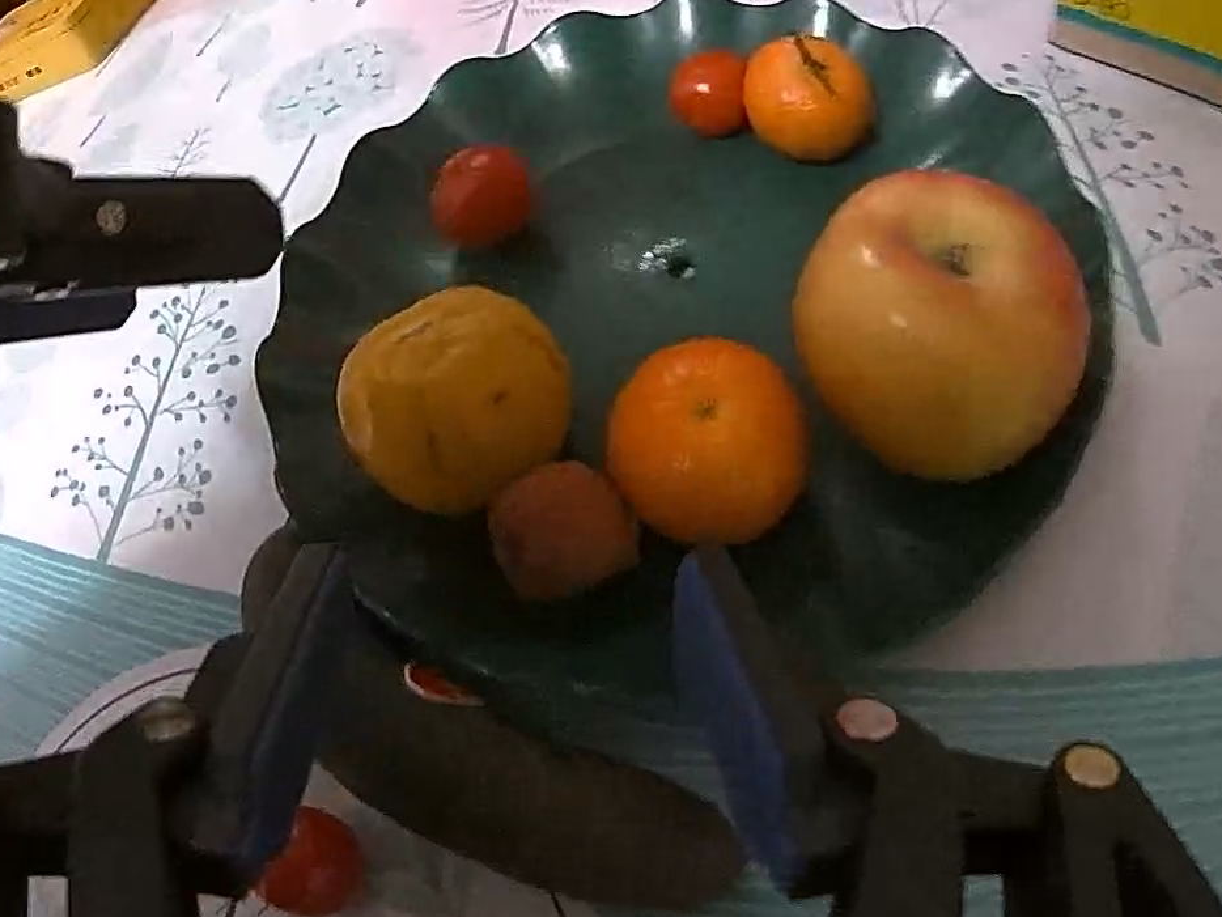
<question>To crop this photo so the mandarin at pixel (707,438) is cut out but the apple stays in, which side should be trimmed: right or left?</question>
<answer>left</answer>
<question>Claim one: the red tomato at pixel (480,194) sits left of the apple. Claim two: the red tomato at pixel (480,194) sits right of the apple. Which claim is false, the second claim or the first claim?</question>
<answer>the second claim</answer>
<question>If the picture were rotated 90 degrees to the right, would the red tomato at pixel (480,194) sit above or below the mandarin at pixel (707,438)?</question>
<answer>above</answer>
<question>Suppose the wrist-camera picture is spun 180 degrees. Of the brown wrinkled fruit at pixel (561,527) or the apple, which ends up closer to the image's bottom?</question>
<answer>the apple</answer>
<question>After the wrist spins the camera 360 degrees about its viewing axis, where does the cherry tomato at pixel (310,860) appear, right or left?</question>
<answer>left</answer>
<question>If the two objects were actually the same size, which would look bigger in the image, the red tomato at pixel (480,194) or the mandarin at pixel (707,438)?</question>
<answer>the mandarin</answer>
